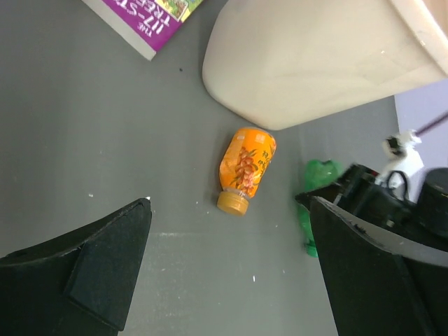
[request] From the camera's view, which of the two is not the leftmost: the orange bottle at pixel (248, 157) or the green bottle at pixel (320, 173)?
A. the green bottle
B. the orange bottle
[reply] A. the green bottle
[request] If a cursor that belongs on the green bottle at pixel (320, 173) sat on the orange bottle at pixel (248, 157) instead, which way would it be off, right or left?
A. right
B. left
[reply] B. left
